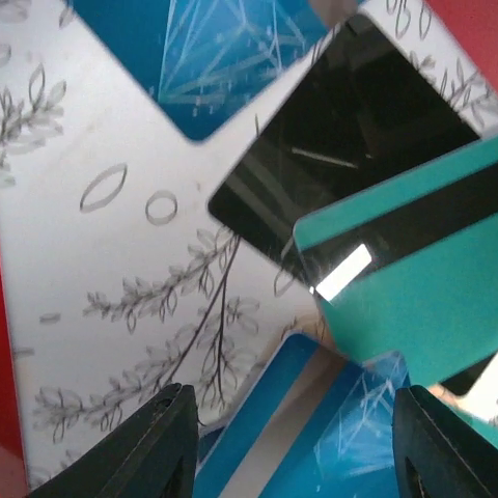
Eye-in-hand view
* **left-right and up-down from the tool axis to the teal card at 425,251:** 0.031 metres to the right, 0.025 metres up
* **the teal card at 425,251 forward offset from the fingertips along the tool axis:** 0.026 metres
